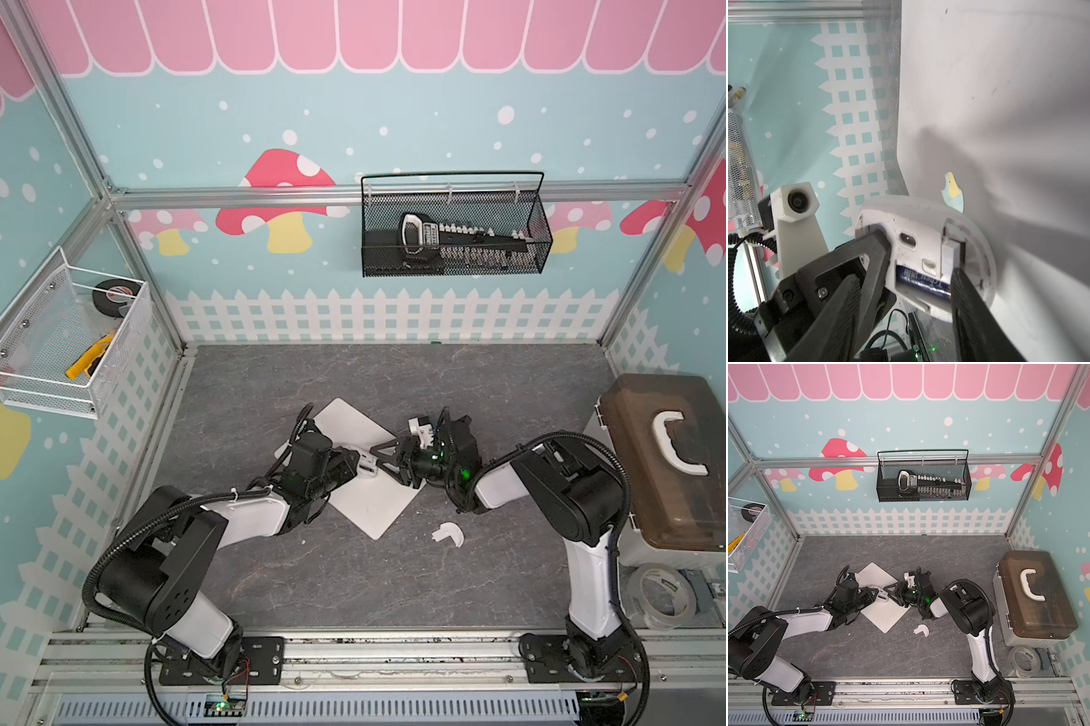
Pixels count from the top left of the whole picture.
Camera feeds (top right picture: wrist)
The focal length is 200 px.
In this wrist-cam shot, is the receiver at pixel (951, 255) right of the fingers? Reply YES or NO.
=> YES.
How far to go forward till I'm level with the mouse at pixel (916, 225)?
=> 2.7cm.
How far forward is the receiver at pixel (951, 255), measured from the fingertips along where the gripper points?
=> 1.1cm.
